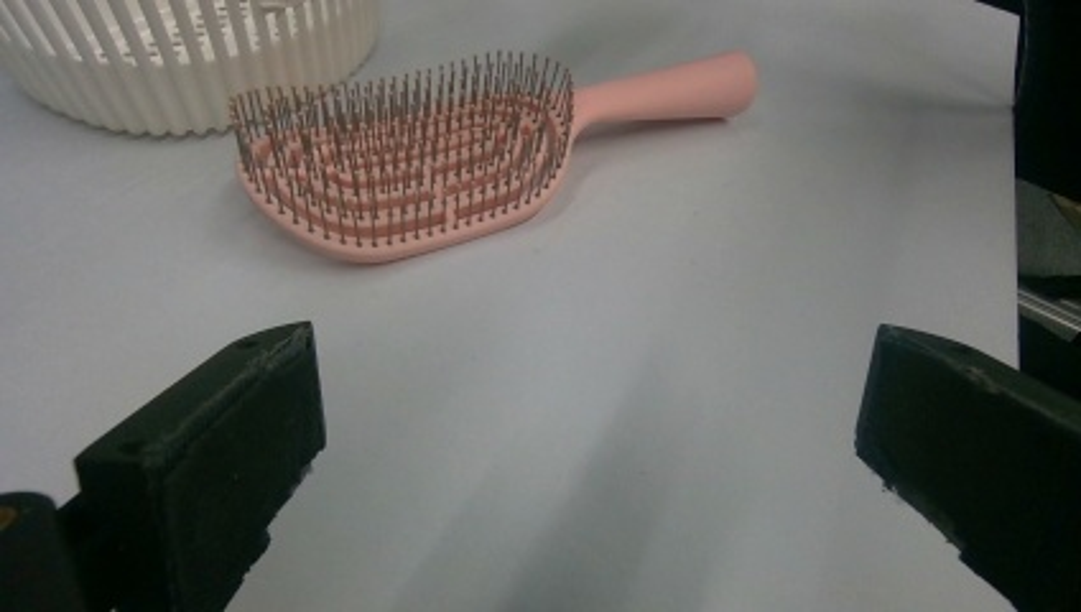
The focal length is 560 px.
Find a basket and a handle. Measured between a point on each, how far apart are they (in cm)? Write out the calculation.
Basket: at (133, 65), depth ≈ 18.3 cm
Handle: at (697, 90), depth ≈ 24.8 cm
Difference across the image ≈ 20.6 cm
Depth difference = 24.8 − 18.3 = 6.5 cm
Distance = √(difference across the image² + depth difference²) = √(20.6² + 6.5²) = 21.6 cm
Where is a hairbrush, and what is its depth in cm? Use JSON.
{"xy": [396, 167], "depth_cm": 20.0}
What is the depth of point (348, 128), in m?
0.212
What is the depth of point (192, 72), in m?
0.190
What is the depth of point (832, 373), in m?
0.189
